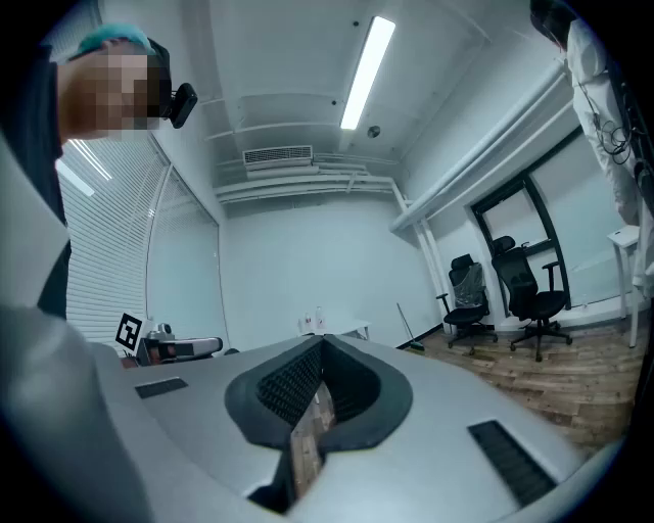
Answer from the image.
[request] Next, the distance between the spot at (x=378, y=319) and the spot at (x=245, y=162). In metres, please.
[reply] 2.954 metres
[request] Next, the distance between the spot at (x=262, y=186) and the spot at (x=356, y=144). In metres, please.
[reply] 1.793 metres
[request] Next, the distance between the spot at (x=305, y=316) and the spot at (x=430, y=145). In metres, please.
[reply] 3.279 metres
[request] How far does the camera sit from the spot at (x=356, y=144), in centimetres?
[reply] 234.6 centimetres
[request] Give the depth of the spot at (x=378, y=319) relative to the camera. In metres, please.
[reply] 2.258 metres
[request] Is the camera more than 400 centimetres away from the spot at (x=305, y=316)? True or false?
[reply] False
